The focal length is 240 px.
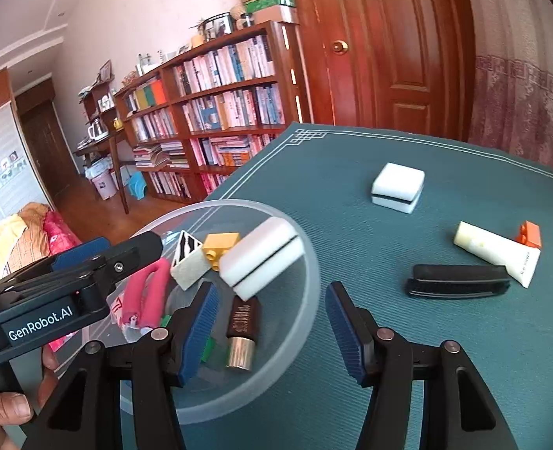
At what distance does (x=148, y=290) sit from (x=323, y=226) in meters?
0.180

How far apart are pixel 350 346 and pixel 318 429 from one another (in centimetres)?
8.8

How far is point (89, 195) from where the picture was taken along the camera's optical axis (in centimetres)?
274.5

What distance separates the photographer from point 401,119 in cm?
91.1

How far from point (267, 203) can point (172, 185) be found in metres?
1.827

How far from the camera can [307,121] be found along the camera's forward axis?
1127mm

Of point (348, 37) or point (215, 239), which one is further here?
point (348, 37)

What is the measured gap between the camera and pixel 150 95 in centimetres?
142.7

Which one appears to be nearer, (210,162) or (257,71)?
(257,71)

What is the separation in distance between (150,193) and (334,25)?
6.990 ft

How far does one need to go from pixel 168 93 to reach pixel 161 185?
94.7cm

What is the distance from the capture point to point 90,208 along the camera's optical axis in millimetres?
2316

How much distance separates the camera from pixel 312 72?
99.2 centimetres

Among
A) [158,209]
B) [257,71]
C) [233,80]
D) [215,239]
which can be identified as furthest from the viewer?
[158,209]

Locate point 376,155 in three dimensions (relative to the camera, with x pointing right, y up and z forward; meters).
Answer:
(0.161, 0.111, 0.350)

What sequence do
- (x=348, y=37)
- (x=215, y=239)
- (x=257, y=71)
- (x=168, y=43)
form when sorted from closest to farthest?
(x=215, y=239)
(x=348, y=37)
(x=257, y=71)
(x=168, y=43)

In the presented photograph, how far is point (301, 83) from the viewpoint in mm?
1009

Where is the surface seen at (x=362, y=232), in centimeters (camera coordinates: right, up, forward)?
(8.6, -0.7, 23.0)

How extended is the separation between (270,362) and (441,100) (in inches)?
45.03

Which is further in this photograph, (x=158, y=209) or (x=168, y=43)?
(x=158, y=209)

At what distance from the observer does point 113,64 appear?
5.091 ft

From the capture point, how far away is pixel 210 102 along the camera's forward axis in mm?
1207

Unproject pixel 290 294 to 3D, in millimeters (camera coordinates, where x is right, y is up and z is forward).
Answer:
(11, -55, 183)
